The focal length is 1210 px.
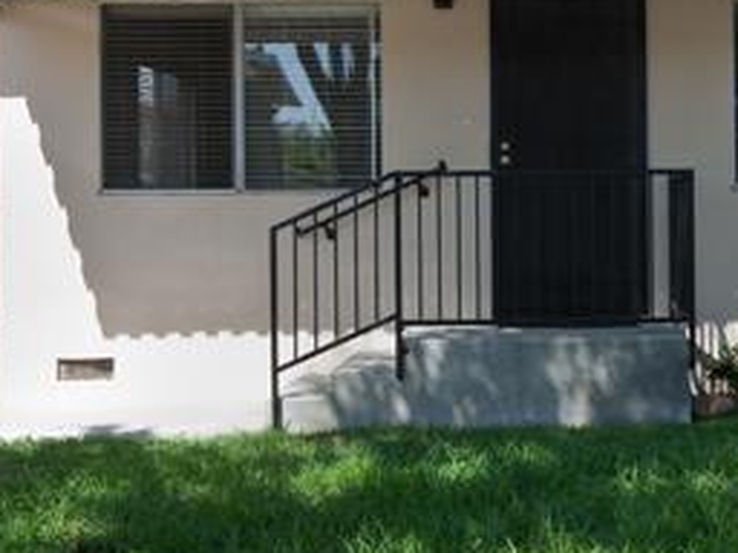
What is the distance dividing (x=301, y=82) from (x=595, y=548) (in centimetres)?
471

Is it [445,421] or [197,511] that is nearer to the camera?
[197,511]

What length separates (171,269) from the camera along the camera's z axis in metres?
8.28

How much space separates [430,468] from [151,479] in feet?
4.28

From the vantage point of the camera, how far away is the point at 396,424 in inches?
281

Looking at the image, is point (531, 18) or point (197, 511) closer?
point (197, 511)

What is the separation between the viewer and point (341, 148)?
8210 millimetres

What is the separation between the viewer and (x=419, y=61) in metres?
8.07

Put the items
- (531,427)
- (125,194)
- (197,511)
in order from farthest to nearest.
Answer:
(125,194)
(531,427)
(197,511)

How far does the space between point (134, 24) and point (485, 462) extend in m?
4.17

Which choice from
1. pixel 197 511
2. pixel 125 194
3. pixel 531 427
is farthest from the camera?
pixel 125 194

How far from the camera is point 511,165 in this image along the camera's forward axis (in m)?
8.00

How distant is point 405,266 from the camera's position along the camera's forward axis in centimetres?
808

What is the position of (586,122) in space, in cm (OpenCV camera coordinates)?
(145, -103, 794)

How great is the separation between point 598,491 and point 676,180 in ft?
8.71

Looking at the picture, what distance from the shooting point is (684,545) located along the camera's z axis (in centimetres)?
435

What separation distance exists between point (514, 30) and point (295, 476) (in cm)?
370

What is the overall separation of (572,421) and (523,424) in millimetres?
292

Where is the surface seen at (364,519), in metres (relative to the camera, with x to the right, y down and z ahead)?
(-0.01, 0.96, 4.86)

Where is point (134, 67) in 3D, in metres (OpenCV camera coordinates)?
(-1.55, -1.40, 8.33)

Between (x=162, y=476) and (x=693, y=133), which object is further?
(x=693, y=133)

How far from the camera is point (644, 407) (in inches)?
277

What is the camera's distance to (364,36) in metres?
8.17
